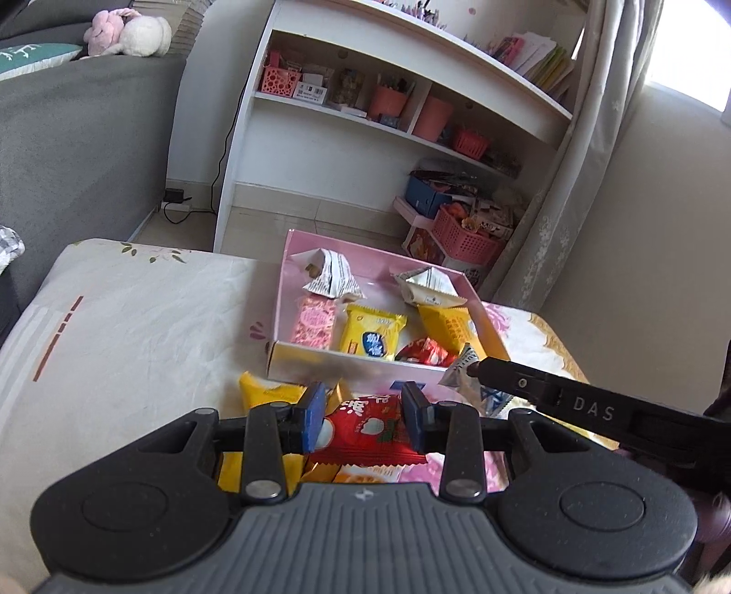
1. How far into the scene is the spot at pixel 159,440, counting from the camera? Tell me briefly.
Close to 7 cm.
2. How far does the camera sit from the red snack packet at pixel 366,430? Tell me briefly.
It's 13 cm away.
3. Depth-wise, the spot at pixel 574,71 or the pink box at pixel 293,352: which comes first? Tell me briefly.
That would be the pink box at pixel 293,352.
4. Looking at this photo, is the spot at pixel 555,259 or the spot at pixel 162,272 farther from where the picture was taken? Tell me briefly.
The spot at pixel 555,259, I'd say.
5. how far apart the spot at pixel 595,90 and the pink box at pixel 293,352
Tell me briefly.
It comes to 101 cm.
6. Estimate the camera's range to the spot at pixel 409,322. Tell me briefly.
It's 41 cm away.
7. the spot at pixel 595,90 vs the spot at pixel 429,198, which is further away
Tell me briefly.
The spot at pixel 429,198, by depth.
